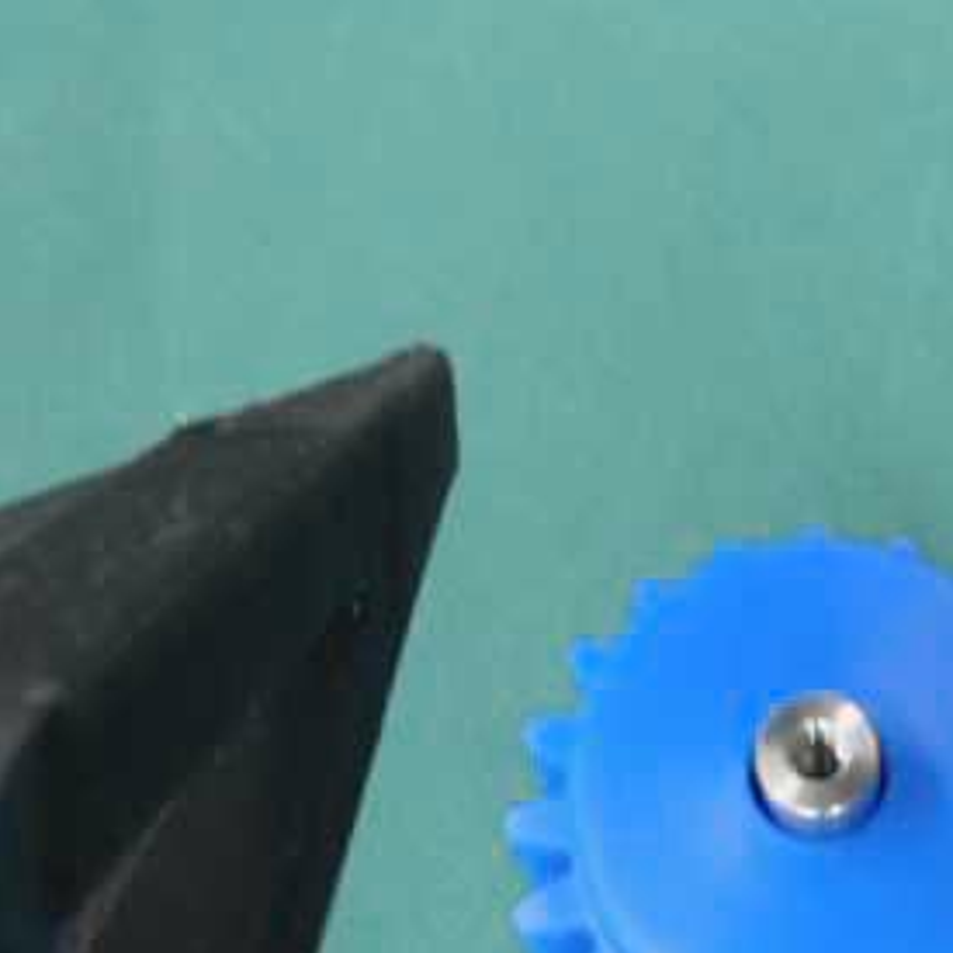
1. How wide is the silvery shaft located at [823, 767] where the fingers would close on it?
13 millimetres
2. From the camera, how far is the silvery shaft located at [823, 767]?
218 millimetres
